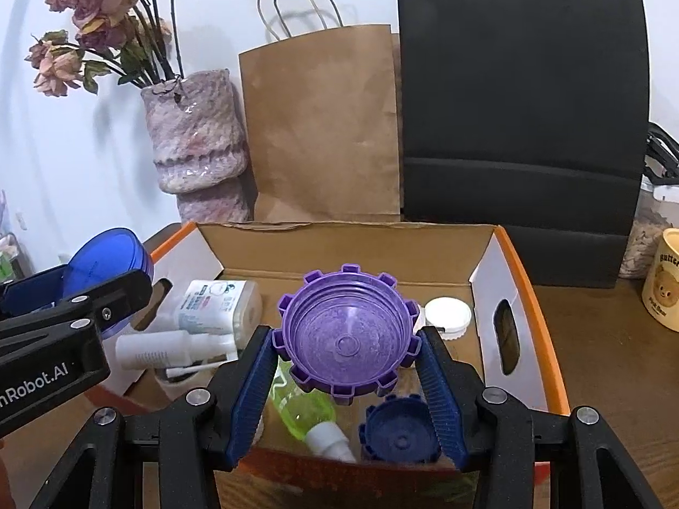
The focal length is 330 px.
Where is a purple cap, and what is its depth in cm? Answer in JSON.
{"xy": [349, 336], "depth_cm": 12.1}
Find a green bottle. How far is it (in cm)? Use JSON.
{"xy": [300, 411], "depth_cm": 18.0}
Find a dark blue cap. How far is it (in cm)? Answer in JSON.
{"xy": [400, 435], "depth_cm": 18.3}
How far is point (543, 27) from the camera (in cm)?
20.5
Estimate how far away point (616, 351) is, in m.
0.21
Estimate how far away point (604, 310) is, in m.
0.26
